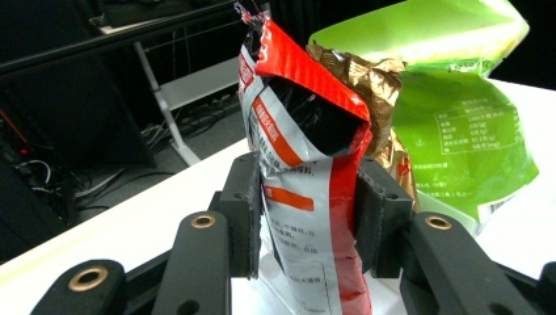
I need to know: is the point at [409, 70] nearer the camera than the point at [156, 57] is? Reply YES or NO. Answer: YES
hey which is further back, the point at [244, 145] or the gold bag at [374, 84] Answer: the point at [244, 145]
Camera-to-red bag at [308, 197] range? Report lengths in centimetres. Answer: 8.3 cm
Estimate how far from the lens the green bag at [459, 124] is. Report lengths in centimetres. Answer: 21.5 cm
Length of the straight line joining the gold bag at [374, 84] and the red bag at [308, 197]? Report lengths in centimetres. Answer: 8.0 cm
